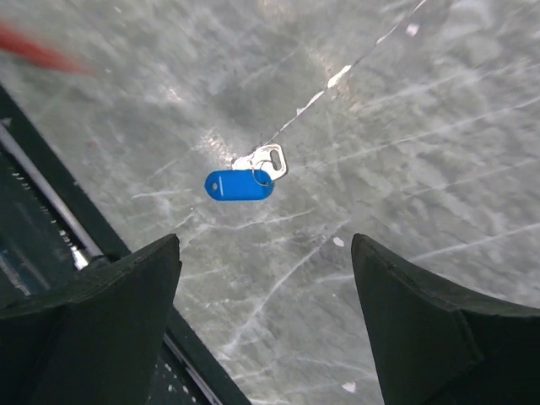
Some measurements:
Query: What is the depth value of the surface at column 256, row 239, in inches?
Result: 9.4
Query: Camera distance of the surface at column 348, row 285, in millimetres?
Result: 229
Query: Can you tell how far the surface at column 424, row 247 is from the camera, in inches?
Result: 8.5
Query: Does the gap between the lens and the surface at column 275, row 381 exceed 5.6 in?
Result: Yes.
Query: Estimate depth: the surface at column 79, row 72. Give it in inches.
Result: 10.1
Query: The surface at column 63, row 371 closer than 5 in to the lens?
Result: Yes.
